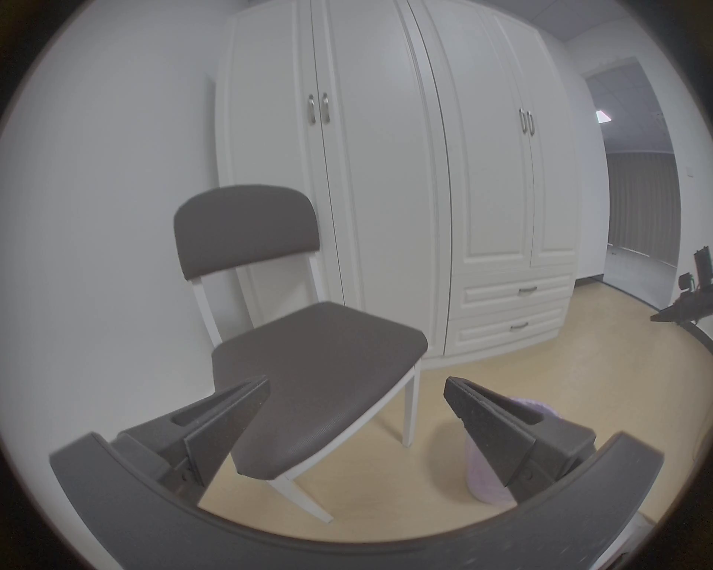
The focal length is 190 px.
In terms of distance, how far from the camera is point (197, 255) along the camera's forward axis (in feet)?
1.157

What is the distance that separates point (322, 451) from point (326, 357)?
16.0cm

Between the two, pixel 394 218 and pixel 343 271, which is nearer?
pixel 394 218

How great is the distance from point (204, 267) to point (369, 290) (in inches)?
20.05

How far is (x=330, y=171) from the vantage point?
55.3cm

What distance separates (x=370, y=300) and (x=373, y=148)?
20.26 inches

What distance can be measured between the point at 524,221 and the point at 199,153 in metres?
1.463

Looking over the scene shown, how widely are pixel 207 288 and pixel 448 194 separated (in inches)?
40.91

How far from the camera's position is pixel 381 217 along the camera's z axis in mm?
602

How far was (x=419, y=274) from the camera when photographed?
664 millimetres

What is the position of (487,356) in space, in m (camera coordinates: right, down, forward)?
(0.648, 0.347, 0.800)

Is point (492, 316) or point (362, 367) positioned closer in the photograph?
point (362, 367)

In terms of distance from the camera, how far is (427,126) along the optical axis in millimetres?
495

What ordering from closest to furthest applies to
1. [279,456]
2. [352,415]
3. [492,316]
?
[279,456]
[352,415]
[492,316]

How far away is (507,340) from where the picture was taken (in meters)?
0.761

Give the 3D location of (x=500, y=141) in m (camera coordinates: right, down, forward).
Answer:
(0.530, -0.529, 0.491)

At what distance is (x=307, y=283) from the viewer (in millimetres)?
678

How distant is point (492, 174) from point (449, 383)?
77.7 centimetres

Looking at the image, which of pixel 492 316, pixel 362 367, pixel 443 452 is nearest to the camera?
pixel 362 367

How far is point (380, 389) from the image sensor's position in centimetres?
26.6

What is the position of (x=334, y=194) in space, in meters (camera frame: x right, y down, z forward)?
(-0.070, -0.292, 0.578)

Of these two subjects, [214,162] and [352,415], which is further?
[214,162]

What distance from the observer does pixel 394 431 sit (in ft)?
1.842
